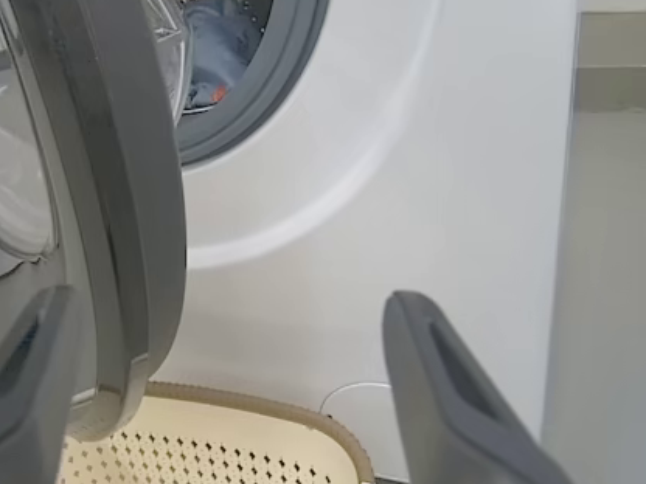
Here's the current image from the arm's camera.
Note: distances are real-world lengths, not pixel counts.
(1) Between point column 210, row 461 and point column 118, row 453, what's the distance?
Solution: 75 mm
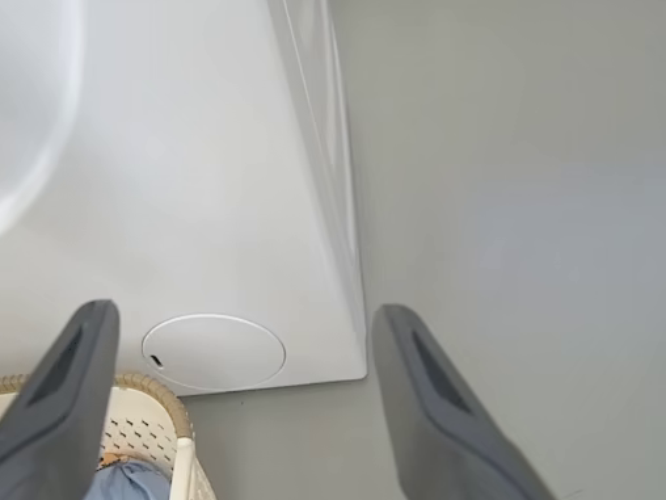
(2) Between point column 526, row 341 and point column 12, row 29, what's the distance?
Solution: 406 mm
